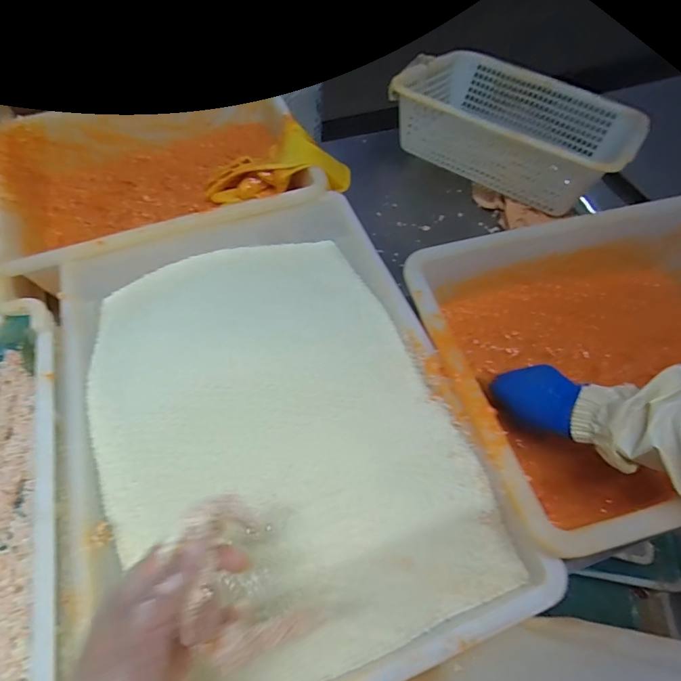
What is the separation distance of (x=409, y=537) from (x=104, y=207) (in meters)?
0.782

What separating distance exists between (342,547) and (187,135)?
0.821m

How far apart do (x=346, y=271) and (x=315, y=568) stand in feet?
1.318

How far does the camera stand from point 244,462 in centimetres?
47.4

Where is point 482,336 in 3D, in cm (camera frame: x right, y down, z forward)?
(20.9, -0.5, 63.0)

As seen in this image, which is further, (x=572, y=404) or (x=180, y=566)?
(x=572, y=404)

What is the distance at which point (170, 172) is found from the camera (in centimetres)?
82.9

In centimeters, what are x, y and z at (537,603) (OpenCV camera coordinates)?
(17.5, 23.3, 37.9)

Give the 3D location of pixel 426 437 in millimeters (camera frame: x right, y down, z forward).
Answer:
(98, 111, 487)

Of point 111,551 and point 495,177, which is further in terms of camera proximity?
point 495,177

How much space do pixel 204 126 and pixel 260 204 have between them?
33.9 centimetres

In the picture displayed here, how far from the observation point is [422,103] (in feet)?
2.694

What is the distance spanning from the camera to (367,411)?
0.501 metres

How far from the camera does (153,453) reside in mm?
466

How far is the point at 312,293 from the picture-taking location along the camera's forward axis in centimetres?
60.4

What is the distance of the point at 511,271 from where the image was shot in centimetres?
65.9

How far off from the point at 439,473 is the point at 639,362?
15.90 inches

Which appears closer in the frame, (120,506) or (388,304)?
(120,506)

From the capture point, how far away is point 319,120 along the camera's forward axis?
1828mm

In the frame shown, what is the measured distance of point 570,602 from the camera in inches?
42.77

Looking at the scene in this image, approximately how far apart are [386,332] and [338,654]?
347 millimetres

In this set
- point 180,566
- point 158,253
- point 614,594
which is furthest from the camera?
point 614,594

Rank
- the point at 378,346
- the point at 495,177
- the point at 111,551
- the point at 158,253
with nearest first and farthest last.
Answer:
the point at 111,551 < the point at 378,346 < the point at 158,253 < the point at 495,177
